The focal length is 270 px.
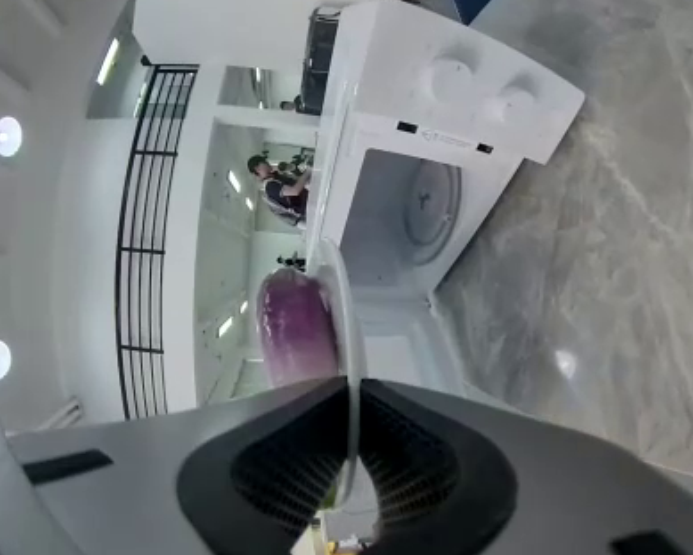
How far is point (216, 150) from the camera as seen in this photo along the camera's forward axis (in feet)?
12.274

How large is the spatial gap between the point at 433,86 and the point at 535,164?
20.3 centimetres

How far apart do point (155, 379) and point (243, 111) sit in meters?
4.248

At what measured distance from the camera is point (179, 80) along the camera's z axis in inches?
131.25

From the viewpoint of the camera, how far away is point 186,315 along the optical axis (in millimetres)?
3562

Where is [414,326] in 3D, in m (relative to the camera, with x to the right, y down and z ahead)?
(0.123, 0.091, 0.485)

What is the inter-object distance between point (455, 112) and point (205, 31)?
13.573 feet

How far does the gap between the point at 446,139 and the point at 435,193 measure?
0.200 meters

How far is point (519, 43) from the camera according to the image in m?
0.270

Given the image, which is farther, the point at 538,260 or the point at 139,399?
the point at 139,399

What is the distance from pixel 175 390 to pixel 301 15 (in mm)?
5178

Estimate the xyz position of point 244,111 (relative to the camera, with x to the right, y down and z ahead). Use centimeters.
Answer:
(-154.8, -244.8, 347.2)

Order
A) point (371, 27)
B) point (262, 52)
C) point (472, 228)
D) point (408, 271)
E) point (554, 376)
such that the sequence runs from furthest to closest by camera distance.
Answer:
point (262, 52), point (408, 271), point (472, 228), point (554, 376), point (371, 27)

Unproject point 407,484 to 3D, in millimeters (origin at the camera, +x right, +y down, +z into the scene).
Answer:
(20, 73, 81)

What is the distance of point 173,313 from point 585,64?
14.358 feet

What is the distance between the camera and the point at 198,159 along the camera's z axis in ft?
11.391

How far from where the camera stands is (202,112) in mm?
3371

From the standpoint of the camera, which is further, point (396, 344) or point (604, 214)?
point (396, 344)

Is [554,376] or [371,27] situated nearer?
[371,27]

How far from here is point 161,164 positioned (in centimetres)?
344.2

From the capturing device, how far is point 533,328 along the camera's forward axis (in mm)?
301

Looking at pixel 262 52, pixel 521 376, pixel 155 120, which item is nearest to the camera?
pixel 521 376

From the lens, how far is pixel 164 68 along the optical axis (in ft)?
10.533
